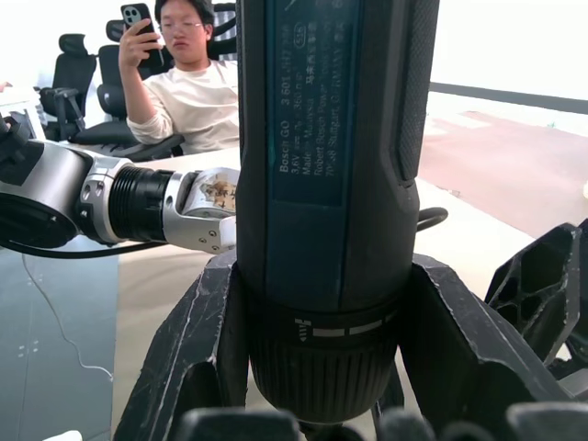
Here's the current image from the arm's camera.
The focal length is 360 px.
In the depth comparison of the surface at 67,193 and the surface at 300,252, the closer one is the surface at 300,252.
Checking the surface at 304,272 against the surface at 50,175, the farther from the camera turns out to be the surface at 50,175.
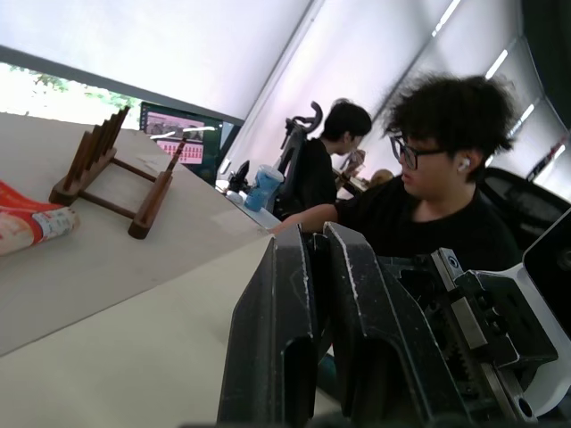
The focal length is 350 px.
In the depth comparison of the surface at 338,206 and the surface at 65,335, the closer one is the surface at 65,335.
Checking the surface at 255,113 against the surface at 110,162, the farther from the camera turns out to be the surface at 255,113.
